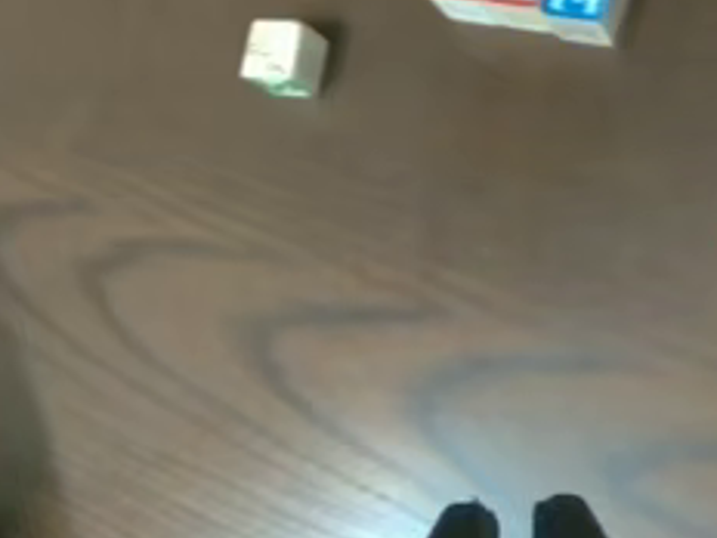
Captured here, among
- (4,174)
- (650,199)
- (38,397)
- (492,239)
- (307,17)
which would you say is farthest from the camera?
(4,174)

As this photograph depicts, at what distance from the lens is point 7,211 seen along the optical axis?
610 millimetres

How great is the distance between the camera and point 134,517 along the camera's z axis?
533 mm

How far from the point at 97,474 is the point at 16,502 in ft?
0.175

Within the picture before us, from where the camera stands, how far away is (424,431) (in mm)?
469

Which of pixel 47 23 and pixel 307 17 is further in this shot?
pixel 47 23

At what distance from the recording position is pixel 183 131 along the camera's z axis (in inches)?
22.17

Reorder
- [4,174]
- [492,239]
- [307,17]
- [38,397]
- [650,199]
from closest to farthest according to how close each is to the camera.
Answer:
[650,199], [492,239], [307,17], [38,397], [4,174]

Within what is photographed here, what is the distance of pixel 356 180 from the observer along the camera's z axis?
50.8 cm

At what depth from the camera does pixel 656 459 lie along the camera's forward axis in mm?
417

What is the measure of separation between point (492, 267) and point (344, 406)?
98 millimetres

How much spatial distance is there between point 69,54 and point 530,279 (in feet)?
1.050

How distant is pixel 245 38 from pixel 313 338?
6.81 inches

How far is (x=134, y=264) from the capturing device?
0.562 metres

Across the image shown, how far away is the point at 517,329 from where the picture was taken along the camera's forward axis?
45.6 centimetres

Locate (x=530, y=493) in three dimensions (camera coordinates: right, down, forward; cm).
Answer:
(7.6, 9.8, 44.0)

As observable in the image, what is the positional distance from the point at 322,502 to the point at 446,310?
0.107 metres

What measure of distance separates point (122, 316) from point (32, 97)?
0.508 ft

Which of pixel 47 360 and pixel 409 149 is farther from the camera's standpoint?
pixel 47 360

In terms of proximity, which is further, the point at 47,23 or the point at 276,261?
the point at 47,23

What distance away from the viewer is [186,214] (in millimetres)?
552

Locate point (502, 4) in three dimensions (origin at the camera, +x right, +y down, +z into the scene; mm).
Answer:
(67, -123, 457)

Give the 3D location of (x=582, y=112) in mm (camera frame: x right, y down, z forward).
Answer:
(106, -73, 459)
